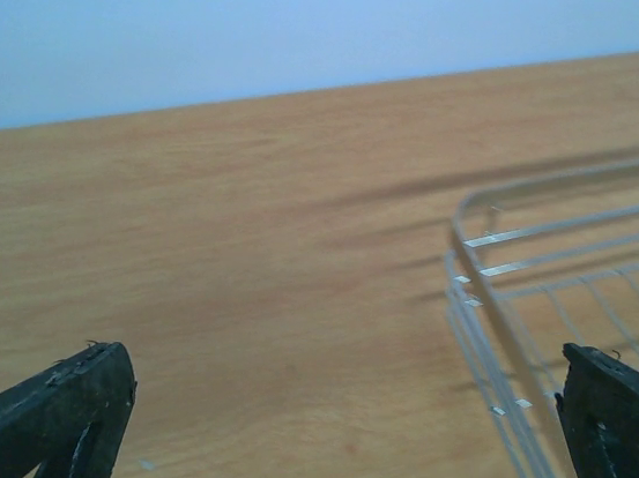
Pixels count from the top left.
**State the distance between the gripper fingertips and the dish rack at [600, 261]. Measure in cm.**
31.0 cm

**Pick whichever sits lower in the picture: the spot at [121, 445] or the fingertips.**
the spot at [121, 445]

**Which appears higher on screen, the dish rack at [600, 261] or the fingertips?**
the dish rack at [600, 261]

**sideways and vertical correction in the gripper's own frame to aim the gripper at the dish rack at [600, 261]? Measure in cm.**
right 19.1 cm; down 10.9 cm

